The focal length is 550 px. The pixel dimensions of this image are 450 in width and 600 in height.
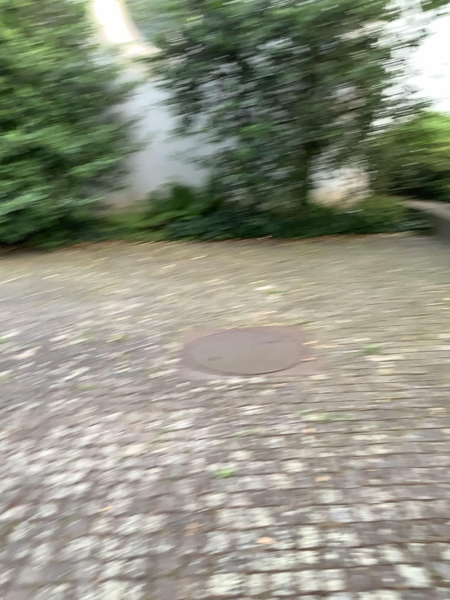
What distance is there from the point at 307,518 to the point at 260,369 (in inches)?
54.6

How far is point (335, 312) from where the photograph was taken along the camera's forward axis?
445cm

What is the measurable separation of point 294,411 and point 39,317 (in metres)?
2.60

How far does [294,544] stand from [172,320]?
2629 mm

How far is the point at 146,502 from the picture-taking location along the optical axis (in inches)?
89.4

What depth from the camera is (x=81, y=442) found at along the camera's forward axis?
2.73 m

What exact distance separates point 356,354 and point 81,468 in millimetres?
1911

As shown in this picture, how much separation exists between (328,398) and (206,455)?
0.83m

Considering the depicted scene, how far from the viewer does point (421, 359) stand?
3448 mm

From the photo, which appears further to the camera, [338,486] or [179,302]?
[179,302]

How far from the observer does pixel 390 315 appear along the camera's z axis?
431 centimetres

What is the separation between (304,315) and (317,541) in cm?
255

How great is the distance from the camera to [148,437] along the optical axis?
2751 mm

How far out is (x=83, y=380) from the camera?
3.44 metres

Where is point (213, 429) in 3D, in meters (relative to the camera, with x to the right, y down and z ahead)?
(-0.06, 0.65, 2.79)

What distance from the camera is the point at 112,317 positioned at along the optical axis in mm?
4566

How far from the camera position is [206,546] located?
202 centimetres

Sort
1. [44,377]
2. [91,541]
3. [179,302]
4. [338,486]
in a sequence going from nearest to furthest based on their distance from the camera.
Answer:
1. [91,541]
2. [338,486]
3. [44,377]
4. [179,302]

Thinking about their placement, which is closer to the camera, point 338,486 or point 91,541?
point 91,541

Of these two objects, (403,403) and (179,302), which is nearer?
(403,403)

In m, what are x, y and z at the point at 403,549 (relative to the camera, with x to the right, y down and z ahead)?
(0.63, 0.87, 1.95)

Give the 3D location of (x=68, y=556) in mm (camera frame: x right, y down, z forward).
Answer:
(-560, 918, 2012)

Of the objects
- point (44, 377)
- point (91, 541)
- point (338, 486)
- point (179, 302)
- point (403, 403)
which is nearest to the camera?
point (91, 541)
